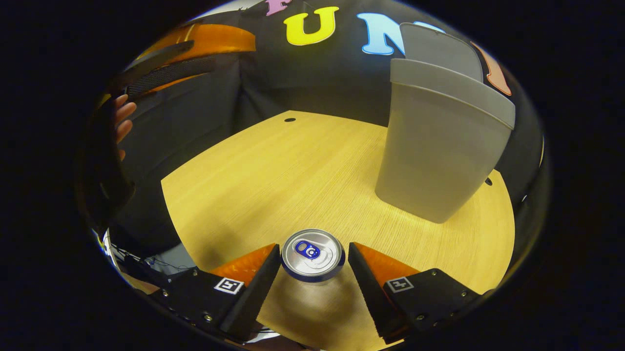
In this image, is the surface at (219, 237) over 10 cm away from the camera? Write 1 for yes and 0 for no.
1
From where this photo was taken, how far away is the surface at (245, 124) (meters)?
0.872
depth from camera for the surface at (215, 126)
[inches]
28.2
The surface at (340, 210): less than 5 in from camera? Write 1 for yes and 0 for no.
0
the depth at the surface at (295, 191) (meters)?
0.318
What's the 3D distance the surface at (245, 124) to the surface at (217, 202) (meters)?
0.766
